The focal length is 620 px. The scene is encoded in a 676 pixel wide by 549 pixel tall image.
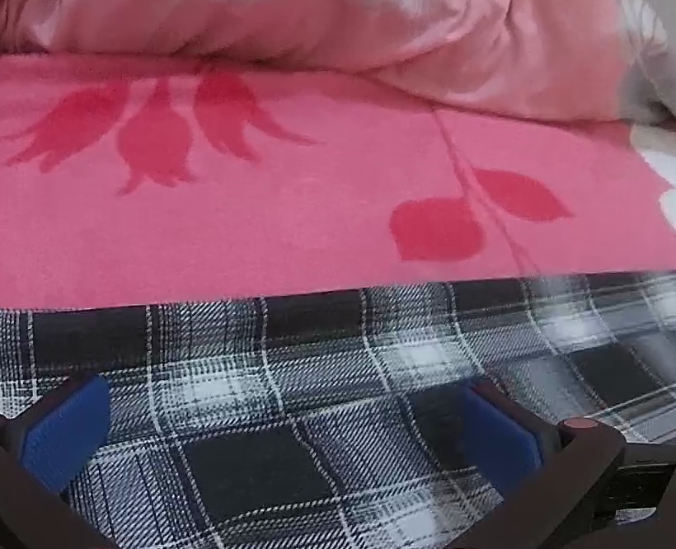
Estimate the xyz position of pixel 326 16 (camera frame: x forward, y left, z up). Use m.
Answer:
(0.304, 0.004, 0.134)

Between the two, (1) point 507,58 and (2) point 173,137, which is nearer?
(2) point 173,137

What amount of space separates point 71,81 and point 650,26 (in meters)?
0.341

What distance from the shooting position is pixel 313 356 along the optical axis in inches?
7.05

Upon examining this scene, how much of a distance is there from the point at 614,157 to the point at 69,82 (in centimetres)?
32.7

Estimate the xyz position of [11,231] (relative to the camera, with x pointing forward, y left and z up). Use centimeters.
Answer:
(19.9, 11.6, 1.5)

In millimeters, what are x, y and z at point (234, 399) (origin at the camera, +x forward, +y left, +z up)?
(160, 27, -33)

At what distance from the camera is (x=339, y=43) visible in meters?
0.320

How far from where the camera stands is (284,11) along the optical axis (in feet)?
0.968

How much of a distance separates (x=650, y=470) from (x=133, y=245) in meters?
0.179

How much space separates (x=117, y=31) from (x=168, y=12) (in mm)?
29

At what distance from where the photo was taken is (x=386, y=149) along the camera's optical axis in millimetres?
304

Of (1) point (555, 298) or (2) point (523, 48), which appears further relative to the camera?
(2) point (523, 48)

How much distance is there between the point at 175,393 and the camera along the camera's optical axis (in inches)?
6.15

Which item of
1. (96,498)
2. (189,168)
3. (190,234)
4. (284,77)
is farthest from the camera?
(284,77)

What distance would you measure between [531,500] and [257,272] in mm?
151

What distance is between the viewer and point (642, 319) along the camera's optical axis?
0.227 meters

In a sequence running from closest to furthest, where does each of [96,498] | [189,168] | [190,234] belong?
[96,498] → [190,234] → [189,168]

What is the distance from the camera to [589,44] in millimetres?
338

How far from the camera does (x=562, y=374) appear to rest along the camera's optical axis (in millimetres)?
191

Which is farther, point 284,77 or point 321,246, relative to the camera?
point 284,77

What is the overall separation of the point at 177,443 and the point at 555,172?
10.42 inches

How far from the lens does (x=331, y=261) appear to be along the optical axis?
0.228m
